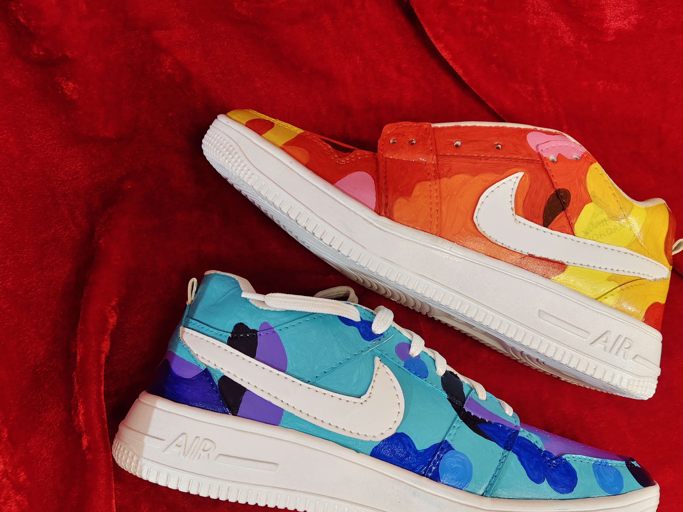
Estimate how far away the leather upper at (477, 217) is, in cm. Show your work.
Endpoints: (228, 112), (667, 293)
Actual span ≈ 26.9 cm
Span in pixels = √((667 − 228)² + (293 − 112)²) = 475 px
Focal length ≈ 550 px
Depth = focal length × actual span ÷ span in pixels = 550 × 26.9 ÷ 475 = 31.1 cm
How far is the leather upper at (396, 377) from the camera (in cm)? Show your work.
Endpoints: (173, 332), (652, 479)
Actual span ≈ 26.5 cm
Span in pixels = √((652 − 173)² + (479 − 332)²) = 501 px
Depth = focal length × actual span ÷ span in pixels = 550 × 26.5 ÷ 501 = 29.1 cm
